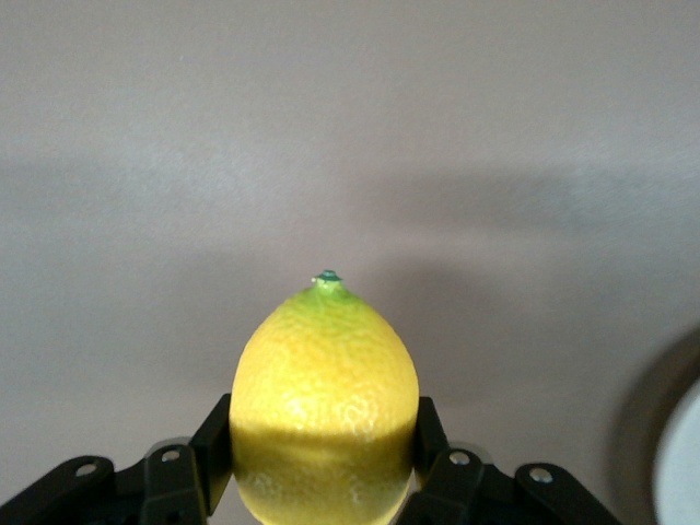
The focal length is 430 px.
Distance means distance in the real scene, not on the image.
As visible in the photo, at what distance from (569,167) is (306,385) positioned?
0.197 meters

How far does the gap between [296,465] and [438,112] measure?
0.623 feet

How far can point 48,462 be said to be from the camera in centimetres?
27.7

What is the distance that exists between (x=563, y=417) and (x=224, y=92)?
27.4cm

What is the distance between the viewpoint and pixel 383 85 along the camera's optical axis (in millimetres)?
227

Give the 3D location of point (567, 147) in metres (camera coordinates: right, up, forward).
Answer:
(0.116, 0.065, 0.229)

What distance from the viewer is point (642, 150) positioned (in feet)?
0.747

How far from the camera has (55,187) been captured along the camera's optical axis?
244mm

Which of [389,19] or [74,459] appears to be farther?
[389,19]

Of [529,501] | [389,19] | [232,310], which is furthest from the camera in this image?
[232,310]

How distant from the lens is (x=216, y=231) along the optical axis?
24.5cm

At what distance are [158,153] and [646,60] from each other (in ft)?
0.880

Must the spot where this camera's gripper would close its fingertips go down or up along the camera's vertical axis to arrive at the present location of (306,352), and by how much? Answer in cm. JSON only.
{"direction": "up", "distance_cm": 3.9}

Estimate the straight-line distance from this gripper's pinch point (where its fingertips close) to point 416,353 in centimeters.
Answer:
10.2

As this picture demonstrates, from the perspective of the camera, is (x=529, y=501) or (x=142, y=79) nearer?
(x=529, y=501)

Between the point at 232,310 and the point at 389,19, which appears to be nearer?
the point at 389,19

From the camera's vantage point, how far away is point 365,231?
24.1 centimetres

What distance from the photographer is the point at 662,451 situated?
0.239 meters

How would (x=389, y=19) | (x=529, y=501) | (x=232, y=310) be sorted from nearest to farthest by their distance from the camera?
(x=529, y=501) < (x=389, y=19) < (x=232, y=310)

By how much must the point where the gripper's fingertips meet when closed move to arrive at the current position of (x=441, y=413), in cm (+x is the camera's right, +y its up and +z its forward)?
(6.4, -2.8, 9.5)

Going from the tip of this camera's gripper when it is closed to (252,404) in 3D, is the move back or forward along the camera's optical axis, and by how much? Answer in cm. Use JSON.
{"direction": "back", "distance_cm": 4.8}

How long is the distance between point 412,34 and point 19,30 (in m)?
0.213

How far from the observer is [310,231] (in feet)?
0.797

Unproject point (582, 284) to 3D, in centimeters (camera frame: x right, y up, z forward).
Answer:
(13.1, -1.0, 24.2)

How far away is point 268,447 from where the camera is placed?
4.44 inches

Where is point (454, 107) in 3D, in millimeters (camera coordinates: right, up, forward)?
(54, 86, 228)

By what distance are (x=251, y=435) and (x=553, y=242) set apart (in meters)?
0.196
